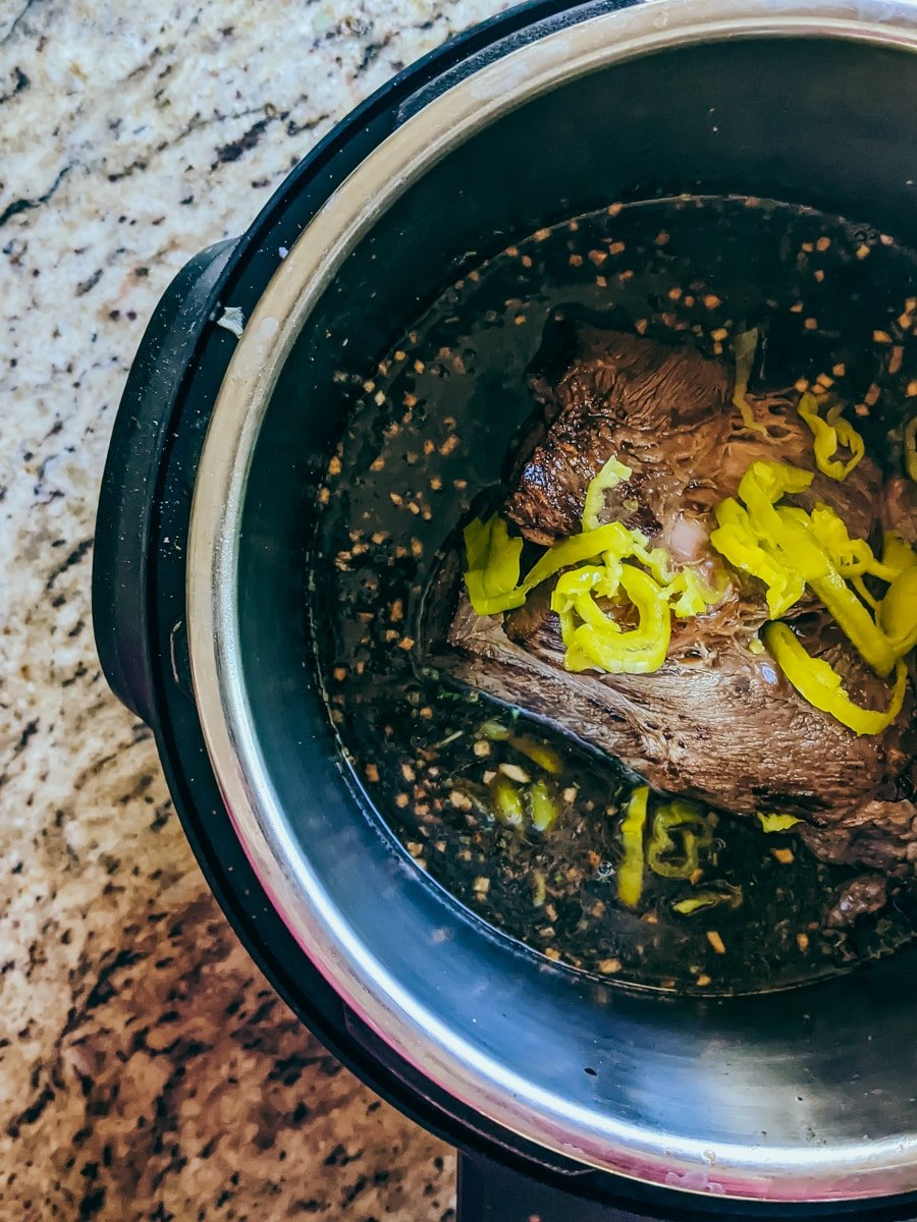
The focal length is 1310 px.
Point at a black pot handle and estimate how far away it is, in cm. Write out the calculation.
Location: (143, 473)
Opposite edges: (117, 697), (195, 257)
Size in pixels = √((195 - 117)² + (697 - 257)²) = 447 px
True size ≈ 9.5 cm
Depth = focal length × true size / size in pixels = 1310 × 9.5 / 447 = 27.8 cm
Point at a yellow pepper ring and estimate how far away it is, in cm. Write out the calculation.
Location: (830, 684)
Opposite edges: (764, 641), (892, 721)
Size in pixels = √((892 - 764)² + (721 - 641)²) = 151 px
True size ≈ 3.6 cm
Depth = focal length × true size / size in pixels = 1310 × 3.6 / 151 = 31.2 cm
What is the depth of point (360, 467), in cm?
31.2
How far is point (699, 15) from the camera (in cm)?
25.1
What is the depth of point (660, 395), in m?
0.31
